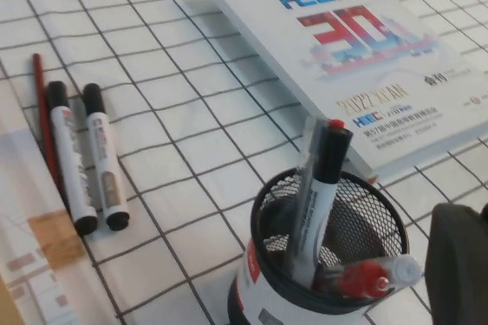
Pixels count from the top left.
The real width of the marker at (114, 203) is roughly 1.6 centimetres.
